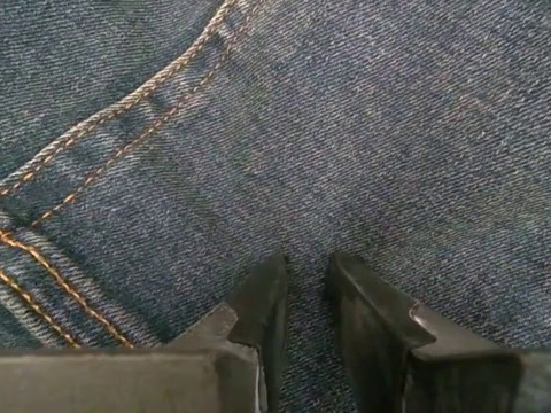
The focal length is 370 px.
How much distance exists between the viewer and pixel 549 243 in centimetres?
10.1

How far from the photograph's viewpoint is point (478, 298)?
10.0cm

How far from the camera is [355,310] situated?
3.18 inches

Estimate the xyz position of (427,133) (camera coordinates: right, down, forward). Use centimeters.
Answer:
(4.3, -2.0, 10.4)

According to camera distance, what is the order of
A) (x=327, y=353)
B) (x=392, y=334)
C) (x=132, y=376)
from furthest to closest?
(x=327, y=353) → (x=392, y=334) → (x=132, y=376)

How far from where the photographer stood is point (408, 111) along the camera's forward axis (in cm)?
10.5

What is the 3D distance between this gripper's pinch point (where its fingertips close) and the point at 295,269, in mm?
8

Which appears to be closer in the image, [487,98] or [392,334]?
[392,334]

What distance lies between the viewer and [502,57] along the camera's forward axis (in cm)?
10.3

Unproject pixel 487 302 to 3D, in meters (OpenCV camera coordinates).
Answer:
(0.057, 0.026, 0.100)

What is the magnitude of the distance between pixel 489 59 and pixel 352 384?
9.4 cm

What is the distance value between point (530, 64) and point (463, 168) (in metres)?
0.034

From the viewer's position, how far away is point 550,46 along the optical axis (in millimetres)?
102

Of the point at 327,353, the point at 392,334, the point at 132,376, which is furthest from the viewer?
the point at 327,353

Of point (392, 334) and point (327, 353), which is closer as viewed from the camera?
point (392, 334)

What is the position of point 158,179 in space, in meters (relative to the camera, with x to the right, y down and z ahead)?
(-0.033, -0.008, 0.104)

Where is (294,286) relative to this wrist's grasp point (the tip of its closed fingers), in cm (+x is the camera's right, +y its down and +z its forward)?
(-0.4, 0.2, -0.7)

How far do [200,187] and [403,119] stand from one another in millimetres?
60

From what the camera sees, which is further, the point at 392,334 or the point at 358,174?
the point at 358,174

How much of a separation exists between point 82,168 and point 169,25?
48 millimetres

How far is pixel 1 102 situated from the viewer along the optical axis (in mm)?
106

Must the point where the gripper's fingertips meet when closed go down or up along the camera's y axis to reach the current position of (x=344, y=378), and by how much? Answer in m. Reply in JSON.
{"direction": "down", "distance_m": 0.027}

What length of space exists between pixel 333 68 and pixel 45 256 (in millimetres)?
96

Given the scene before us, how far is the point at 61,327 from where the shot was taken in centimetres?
9.8

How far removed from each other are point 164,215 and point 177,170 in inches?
0.51

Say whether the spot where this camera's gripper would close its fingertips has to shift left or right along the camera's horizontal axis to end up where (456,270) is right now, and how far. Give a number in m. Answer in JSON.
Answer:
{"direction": "right", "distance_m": 0.040}

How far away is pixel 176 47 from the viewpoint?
108 mm
